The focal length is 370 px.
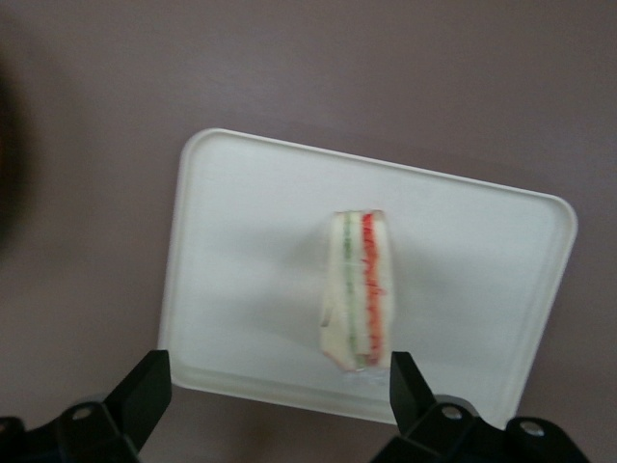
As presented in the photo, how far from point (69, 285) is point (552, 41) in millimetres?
515

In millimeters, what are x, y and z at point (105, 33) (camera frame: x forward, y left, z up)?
(334, 185, 183)

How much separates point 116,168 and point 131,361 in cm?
20.2

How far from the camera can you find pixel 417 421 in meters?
0.11

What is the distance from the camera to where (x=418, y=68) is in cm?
33.6

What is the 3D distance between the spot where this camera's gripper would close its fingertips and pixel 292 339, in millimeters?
229

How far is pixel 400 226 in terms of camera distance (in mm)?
363

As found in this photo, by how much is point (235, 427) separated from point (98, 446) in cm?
36.2

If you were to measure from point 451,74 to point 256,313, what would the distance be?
292 mm

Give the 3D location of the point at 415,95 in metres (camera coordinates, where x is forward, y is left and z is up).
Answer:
(0.340, -0.096, 0.128)

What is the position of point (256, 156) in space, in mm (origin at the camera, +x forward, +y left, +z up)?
(351, 51, 75)

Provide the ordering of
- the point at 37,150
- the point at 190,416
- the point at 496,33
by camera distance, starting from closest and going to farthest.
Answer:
the point at 496,33 → the point at 37,150 → the point at 190,416

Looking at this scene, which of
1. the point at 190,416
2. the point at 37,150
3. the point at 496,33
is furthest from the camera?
the point at 190,416

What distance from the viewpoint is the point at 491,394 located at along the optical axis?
396 millimetres

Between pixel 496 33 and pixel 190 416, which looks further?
pixel 190 416

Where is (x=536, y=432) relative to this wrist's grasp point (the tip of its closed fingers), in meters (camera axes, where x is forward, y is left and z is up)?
(-0.071, -0.068, 0.004)

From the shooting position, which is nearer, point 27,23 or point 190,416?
point 27,23

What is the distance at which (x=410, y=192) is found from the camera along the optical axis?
1.168ft

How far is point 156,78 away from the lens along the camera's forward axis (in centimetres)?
34.1

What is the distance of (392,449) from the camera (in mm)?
83

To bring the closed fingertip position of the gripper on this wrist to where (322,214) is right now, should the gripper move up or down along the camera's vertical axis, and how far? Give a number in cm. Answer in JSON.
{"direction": "up", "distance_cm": 7.4}

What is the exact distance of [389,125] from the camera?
346mm

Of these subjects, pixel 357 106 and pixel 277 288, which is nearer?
pixel 357 106

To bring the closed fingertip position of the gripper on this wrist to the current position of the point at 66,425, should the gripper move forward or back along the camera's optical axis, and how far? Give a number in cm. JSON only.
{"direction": "back", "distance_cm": 6.5}

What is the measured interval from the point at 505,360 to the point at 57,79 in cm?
51.7

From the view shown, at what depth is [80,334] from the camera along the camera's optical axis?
1.281 ft

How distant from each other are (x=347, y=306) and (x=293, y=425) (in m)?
0.16
